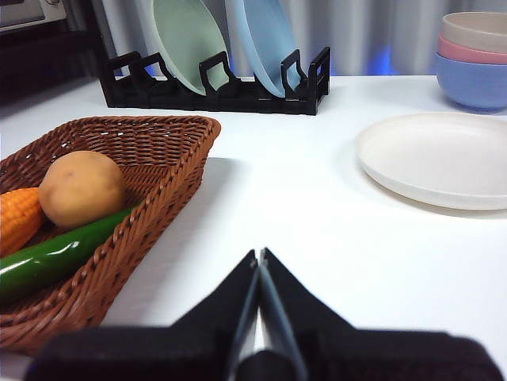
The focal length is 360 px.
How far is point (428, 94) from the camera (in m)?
0.591
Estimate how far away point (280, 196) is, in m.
0.369
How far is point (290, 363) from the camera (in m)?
0.080
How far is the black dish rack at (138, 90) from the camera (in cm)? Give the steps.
Real size ≈ 41.5 cm
Edge pixels: (101, 86), (329, 80)
Size in the image = sqrt((329 - 101)^2 + (86 - 80)^2) = 228 px
Depth = focal length * real size / size in the image = 360 * 41.5 / 228 = 65.5 cm
